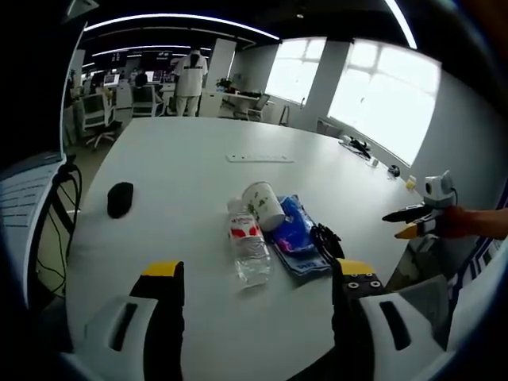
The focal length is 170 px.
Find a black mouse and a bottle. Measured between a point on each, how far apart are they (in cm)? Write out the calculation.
Black mouse: pixel (121, 194), depth: about 26.1 cm
Bottle: pixel (251, 253), depth: about 24.4 cm
Offset in the image plane: about 28.9 cm
Depth offset = 26.1 - 24.4 = 1.7 cm
Total distance = sqrt(offset in the image plane^2 + depth offset^2) = sqrt(28.9^2 + 1.7^2) = 28.9 cm
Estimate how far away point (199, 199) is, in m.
0.37
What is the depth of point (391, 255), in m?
0.35
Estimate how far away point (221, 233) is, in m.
0.31
